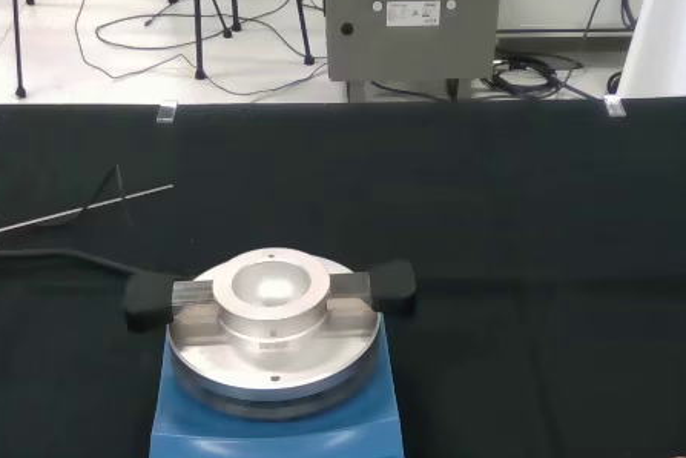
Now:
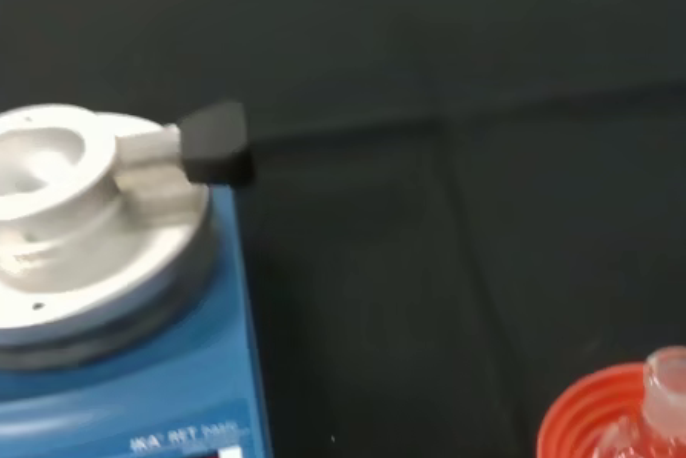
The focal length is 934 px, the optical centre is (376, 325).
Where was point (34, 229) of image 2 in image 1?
[276, 328]
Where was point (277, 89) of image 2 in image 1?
[400, 241]
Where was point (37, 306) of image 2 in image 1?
[274, 378]
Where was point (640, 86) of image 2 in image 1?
[669, 276]
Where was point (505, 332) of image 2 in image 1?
[562, 439]
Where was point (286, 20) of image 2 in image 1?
[407, 189]
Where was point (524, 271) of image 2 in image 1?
[577, 398]
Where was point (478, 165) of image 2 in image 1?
[547, 318]
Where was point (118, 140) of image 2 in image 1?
[331, 277]
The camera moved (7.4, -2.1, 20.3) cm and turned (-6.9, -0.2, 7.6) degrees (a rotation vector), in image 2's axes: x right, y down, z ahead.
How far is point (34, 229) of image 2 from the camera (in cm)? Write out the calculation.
In image 1: (276, 328)
Lens distortion: small
Corrected for the turn = (276, 328) rotated by (6.9, 0.2, -7.6) degrees = (272, 228)
Parallax in x = 272 - 34 = 238 px
Pixels from centre = 272 - 376 = -104 px
Depth = (focal length · move right - pixels from centre · move ahead) / parallax = (934 · 7.4 - (-104) · 20.3) / 238 = (6911.6 - (-2111.2)) / 238 = 9022.8 / 238 = 37.9 cm
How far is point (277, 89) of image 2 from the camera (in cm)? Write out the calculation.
In image 1: (400, 241)
Lens distortion: small
Corrected for the turn = (400, 241) rotated by (6.9, 0.2, -7.6) degrees = (385, 123)
Parallax in x = 385 - 277 = 108 px
Pixels from centre = 385 - 376 = 9 px
Depth = (focal length · move right - pixels from centre · move ahead) / parallax = (934 · 7.4 - 9 · 20.3) / 108 = (6911.6 - 182.7) / 108 = 6728.9 / 108 = 62.3 cm
